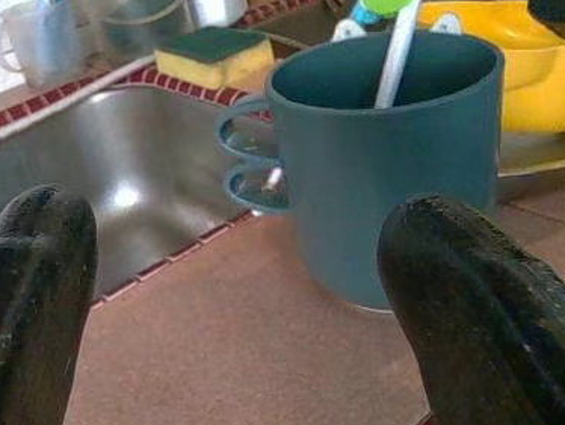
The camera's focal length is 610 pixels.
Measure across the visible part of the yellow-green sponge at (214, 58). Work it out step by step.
Real size ≈ 11.0 cm
Edge pixels: (156, 58), (272, 58)
Size in pixels = 272 - 156 = 116 px
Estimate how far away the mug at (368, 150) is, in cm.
23.0
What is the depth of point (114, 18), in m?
0.601
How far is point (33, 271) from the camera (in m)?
0.073
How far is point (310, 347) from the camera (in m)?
0.244
